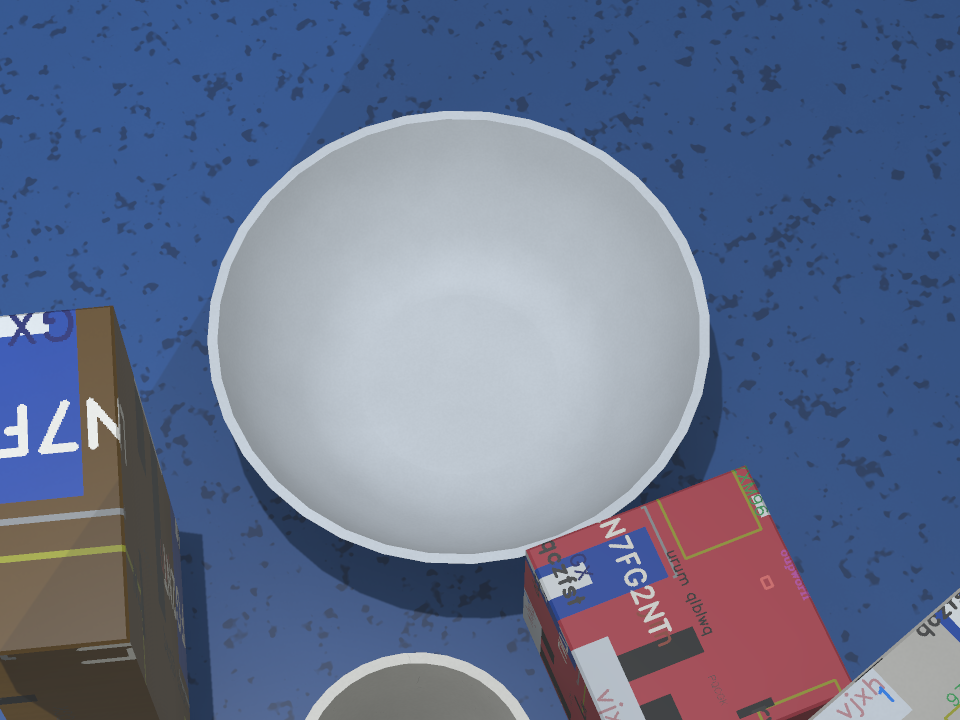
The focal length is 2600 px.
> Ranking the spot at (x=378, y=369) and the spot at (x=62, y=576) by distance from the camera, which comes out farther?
spot at (x=378, y=369)
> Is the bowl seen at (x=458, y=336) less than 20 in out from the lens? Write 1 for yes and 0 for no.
0
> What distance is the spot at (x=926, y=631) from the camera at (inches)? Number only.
22.8
